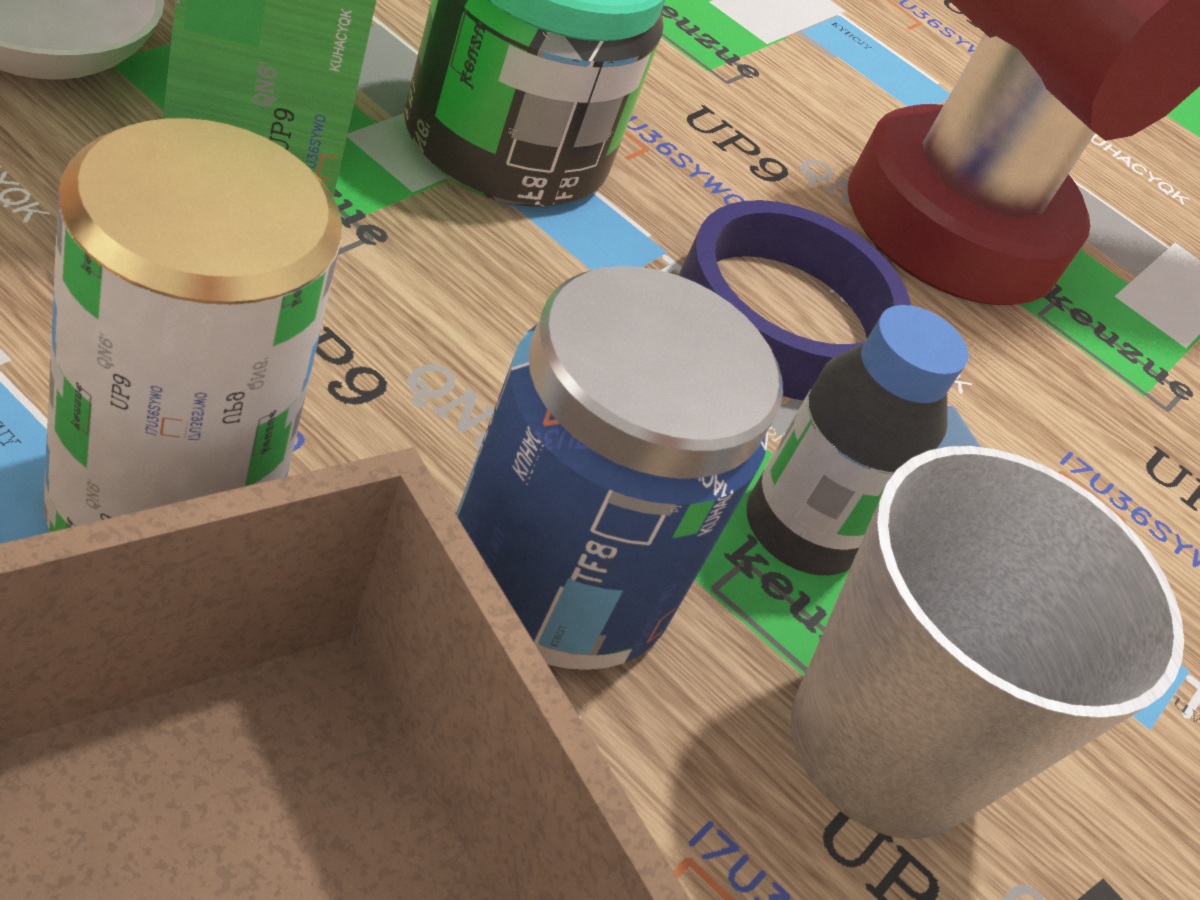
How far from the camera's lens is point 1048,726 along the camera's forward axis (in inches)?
14.33

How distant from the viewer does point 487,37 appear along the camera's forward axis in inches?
20.73

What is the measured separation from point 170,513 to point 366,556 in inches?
2.54

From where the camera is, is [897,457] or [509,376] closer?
[509,376]

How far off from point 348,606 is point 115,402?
8.9cm

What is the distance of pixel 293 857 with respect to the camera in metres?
0.366

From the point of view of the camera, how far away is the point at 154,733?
1.236ft

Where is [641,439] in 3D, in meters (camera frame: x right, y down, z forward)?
(0.010, -0.003, 0.362)

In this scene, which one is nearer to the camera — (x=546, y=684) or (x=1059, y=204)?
(x=546, y=684)

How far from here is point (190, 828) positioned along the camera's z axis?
14.28 inches

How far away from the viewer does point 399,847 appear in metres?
0.376

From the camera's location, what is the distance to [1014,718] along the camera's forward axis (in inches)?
14.31

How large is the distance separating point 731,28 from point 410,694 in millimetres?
462

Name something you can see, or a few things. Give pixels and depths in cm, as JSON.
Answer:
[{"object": "jar", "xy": [618, 458], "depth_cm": 36.8}, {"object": "can", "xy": [181, 316], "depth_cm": 32.8}]

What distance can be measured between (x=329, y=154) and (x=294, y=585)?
0.191 m

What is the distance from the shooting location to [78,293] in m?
0.335

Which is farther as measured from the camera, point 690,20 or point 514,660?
point 690,20

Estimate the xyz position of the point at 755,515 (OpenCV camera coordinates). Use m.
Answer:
(0.054, 0.023, 0.496)
